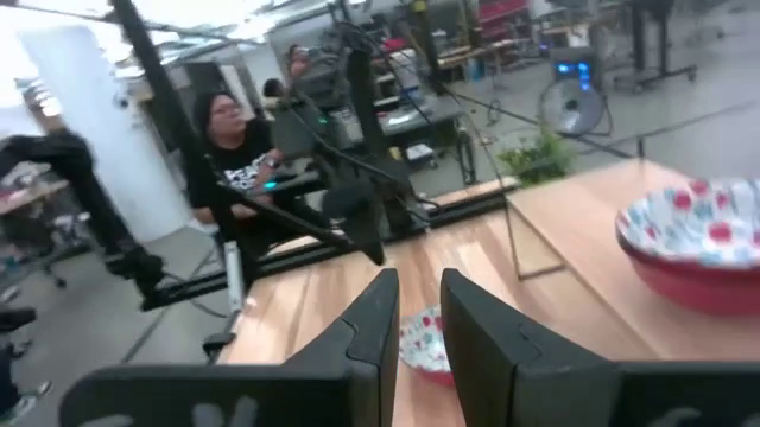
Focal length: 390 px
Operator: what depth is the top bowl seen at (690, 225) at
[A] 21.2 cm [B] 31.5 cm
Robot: B
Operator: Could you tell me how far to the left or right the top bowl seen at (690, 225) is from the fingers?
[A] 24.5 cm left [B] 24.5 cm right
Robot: B
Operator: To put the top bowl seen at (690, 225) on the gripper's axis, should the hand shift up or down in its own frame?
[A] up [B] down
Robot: B
